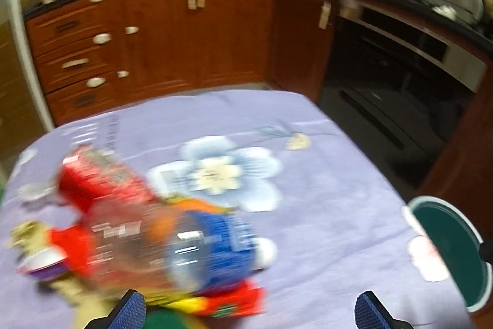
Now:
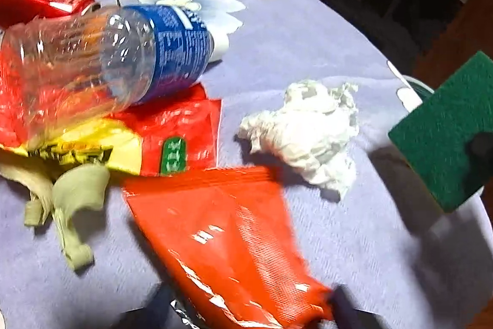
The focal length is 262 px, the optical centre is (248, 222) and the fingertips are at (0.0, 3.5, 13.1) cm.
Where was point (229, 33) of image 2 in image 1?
[268, 210]
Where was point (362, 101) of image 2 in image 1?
[377, 275]
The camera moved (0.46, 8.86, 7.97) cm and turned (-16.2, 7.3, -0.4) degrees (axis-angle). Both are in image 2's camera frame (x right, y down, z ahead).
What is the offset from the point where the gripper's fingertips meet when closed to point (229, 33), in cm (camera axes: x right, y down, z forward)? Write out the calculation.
In image 1: (268, 210)
Lens distortion: too large to triangulate
Estimated depth ≈ 20.6 cm
Right of the camera ≈ -1.8 cm
Down from the camera ≈ -18.3 cm
From the fingertips = (right, down, depth) - fingertips = (-1.8, -18.3, 20.6) - (0.0, 3.5, 13.1) = (-1.8, -21.8, 7.5) cm
Between the fingers? no
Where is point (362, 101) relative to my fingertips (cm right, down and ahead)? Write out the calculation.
In image 1: (377, 275)
Lens distortion: too large to triangulate
Estimated depth ≈ 19.9 cm
Right of the camera ≈ 10.1 cm
Down from the camera ≈ -10.6 cm
From the fingertips = (right, down, depth) - fingertips = (10.1, -10.6, 19.9) - (0.0, 3.5, 13.1) = (10.1, -14.1, 6.8) cm
Between the fingers? no
